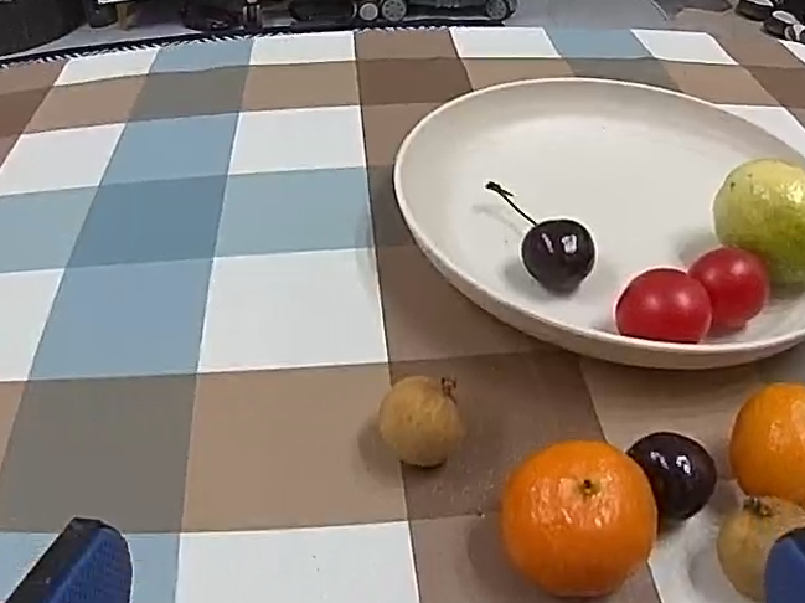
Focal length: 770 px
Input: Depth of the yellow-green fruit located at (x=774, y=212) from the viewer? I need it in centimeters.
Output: 29.2 centimeters.
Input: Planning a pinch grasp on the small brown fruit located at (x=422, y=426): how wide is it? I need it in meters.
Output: 0.026 meters.
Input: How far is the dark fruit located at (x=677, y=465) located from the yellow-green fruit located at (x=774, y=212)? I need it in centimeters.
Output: 13.3 centimeters.
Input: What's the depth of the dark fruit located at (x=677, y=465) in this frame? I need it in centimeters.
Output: 21.5 centimeters.
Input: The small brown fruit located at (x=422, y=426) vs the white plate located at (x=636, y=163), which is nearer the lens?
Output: The small brown fruit.
